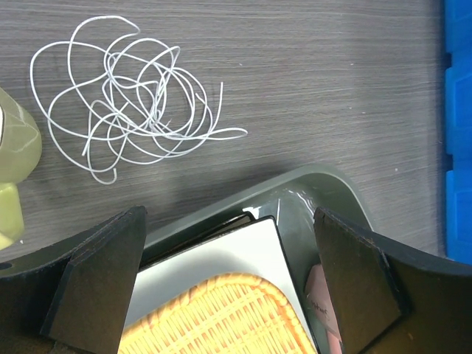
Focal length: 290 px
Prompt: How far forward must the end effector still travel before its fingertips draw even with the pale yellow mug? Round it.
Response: 2 in

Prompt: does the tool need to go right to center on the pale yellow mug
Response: no

